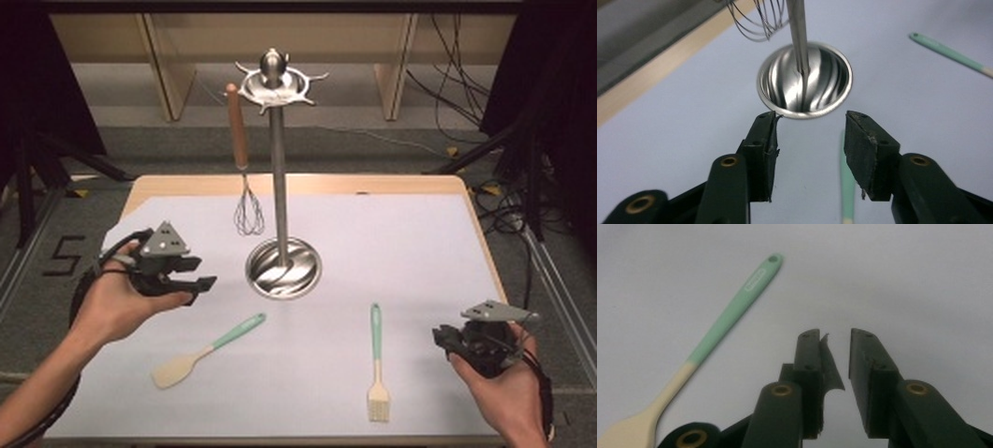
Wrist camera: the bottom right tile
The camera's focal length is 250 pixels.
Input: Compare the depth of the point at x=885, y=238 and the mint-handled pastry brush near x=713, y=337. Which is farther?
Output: The point at x=885, y=238 is farther.
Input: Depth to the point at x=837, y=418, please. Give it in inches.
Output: It's 6.2 in away.
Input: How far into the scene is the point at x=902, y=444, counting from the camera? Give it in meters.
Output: The camera is 0.067 m from the point at x=902, y=444.
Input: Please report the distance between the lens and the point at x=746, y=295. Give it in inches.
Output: That's 7.8 in.
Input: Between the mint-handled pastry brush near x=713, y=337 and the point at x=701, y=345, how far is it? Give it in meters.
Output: I'd say 0.010 m.
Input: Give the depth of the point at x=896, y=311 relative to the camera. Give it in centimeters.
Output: That's 18.4 cm.
